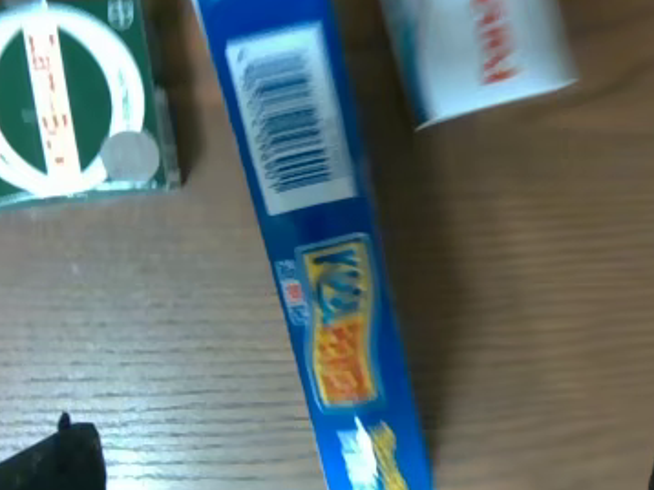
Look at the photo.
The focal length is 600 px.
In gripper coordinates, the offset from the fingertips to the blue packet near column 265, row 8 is 0.022 metres to the left, 0.068 metres up and 0.054 metres forward.
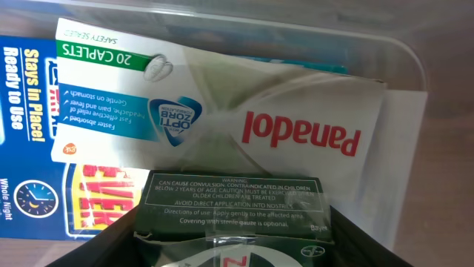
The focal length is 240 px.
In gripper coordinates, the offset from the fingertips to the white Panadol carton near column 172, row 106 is 0.022 metres to the left, 0.045 metres up and 0.008 metres forward.
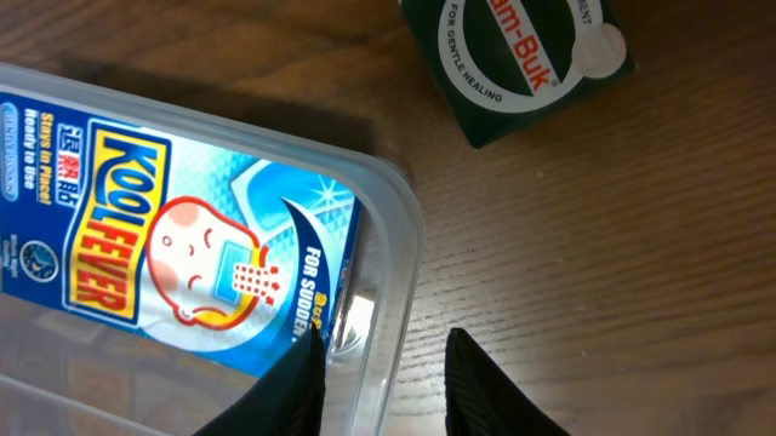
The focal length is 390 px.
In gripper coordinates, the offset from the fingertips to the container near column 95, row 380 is 0.179 metres to the left, 0.121 metres down and 0.103 metres forward.
